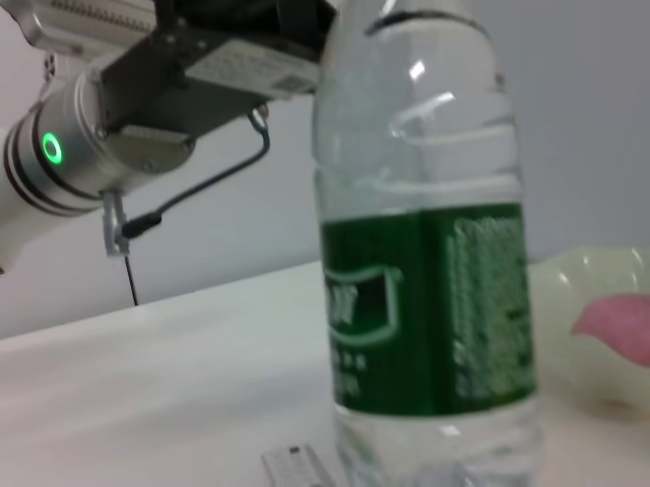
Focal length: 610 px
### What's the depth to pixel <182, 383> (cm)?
Approximately 48.5 centimetres.

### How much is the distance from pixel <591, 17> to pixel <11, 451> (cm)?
It comes to 56.3 centimetres.

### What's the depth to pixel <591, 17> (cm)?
Somewhere near 53.4 centimetres.

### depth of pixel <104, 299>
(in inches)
About 27.9 inches.

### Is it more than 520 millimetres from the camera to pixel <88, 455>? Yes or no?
No.

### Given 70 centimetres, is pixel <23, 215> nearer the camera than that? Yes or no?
Yes.

